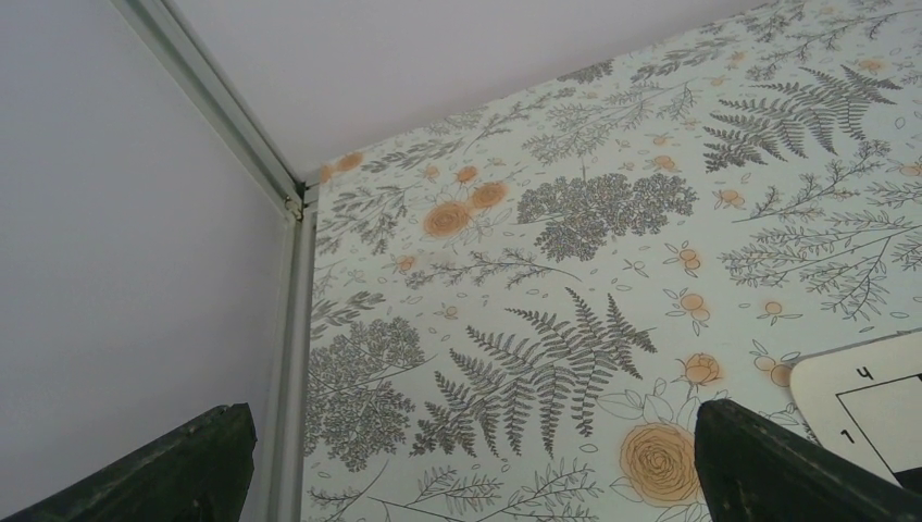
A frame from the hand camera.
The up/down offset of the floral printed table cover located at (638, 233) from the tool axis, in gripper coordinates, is 5.1 centimeters down.
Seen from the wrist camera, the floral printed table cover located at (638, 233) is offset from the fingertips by 11.8 centimeters to the right.
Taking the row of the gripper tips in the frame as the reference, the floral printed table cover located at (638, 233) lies above it.
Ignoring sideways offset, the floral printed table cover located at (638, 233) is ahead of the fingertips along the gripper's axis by 23.7 centimeters.
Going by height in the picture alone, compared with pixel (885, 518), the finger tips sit higher.
